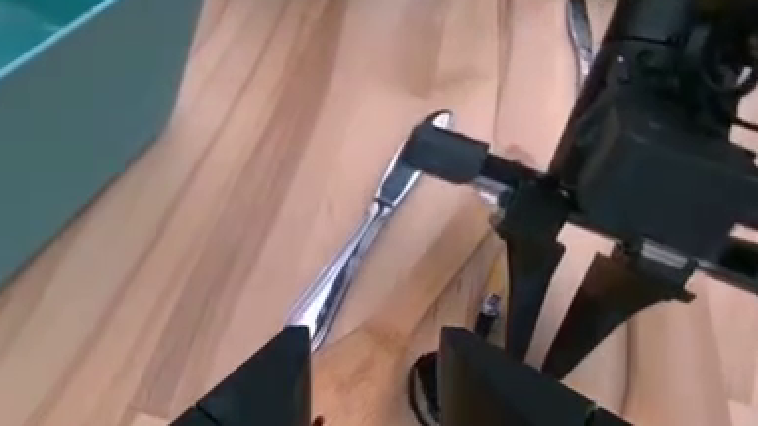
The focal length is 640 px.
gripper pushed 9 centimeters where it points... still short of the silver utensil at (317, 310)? Yes
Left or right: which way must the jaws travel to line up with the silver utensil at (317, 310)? left
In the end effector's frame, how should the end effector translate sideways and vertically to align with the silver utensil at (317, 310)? 1.2 centimeters to the left / 7.3 centimeters down
